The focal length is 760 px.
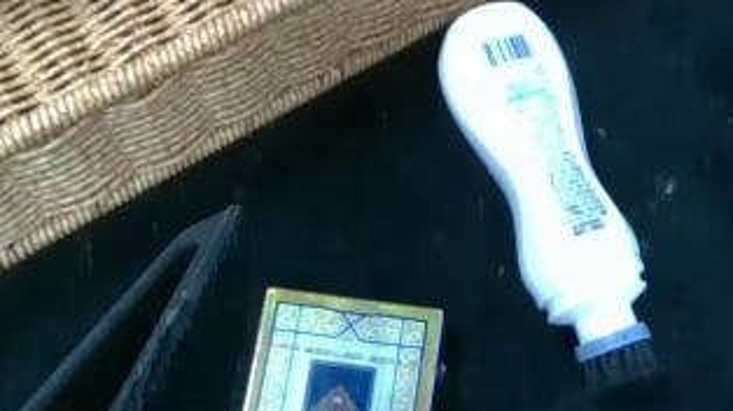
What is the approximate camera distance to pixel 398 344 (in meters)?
0.26

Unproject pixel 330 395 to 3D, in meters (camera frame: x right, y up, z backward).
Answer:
(-0.011, -0.063, -0.250)

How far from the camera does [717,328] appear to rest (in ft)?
0.89

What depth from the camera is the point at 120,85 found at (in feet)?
0.80

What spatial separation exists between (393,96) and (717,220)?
140mm

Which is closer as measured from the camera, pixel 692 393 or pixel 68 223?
pixel 692 393

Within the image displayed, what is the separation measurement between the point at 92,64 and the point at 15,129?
3.19 inches

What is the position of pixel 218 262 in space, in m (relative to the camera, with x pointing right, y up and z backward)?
(-0.020, -0.008, -0.107)

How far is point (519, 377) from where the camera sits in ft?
0.88

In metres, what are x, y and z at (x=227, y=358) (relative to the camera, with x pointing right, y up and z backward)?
(-0.019, -0.022, -0.110)

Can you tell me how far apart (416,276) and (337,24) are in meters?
0.10

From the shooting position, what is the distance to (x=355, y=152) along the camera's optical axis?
30.4 cm

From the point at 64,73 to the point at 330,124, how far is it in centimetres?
10.2

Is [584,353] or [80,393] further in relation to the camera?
[584,353]

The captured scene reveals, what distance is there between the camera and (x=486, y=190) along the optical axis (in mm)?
296

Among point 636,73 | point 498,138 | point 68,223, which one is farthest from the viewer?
point 636,73

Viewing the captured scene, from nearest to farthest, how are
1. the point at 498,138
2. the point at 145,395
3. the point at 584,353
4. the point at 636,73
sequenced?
1. the point at 145,395
2. the point at 584,353
3. the point at 498,138
4. the point at 636,73

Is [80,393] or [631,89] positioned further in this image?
[631,89]

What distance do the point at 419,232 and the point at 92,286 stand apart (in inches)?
4.76

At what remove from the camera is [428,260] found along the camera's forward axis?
0.940 ft

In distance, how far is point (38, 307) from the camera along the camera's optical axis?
0.941 feet

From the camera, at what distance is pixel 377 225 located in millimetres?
292

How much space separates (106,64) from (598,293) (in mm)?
206
